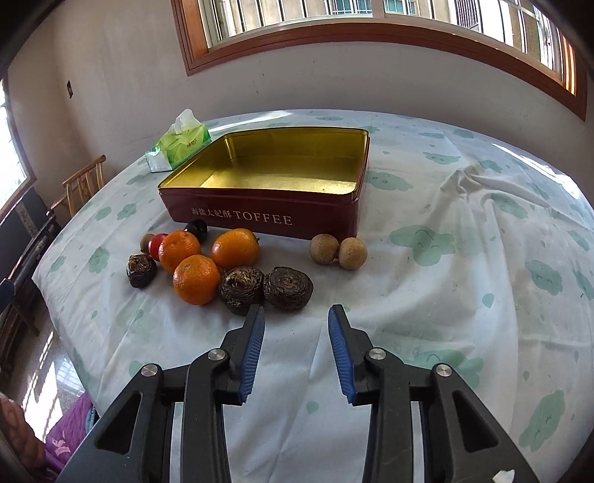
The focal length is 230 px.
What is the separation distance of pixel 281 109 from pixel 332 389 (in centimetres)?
83.4

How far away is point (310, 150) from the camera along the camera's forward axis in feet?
1.07

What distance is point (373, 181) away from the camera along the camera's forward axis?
0.879 ft

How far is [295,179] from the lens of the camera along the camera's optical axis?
290 millimetres

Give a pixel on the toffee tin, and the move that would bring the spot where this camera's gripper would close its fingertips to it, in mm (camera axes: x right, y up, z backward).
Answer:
[259,216], offset (-35, 71, -80)

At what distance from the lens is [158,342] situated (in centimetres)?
15.4

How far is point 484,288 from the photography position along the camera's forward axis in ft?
0.46

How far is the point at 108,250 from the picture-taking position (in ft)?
0.83

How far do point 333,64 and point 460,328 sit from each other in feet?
2.42

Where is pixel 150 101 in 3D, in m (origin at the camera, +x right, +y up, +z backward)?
(-0.785, 0.817, -0.839)

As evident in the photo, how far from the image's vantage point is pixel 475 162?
0.28 m

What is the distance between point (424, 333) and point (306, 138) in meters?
0.30

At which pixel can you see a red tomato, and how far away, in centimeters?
(155, 242), 20.5 centimeters

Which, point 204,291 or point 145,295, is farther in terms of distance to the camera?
point 145,295

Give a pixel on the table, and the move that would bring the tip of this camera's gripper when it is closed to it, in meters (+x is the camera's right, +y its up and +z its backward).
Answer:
(464, 297), offset (0.132, 0.002, -0.013)

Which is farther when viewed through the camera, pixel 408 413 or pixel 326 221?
pixel 326 221

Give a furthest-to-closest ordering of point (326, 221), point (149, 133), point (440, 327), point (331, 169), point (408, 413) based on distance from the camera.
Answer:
point (149, 133)
point (331, 169)
point (326, 221)
point (440, 327)
point (408, 413)

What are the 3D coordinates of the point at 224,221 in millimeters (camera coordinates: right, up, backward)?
(-76, 33, -232)

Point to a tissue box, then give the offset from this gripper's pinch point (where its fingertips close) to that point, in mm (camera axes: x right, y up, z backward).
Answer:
(182, 143), offset (-238, 263, -264)

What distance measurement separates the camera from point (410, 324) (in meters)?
0.14

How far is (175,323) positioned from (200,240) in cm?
9.2
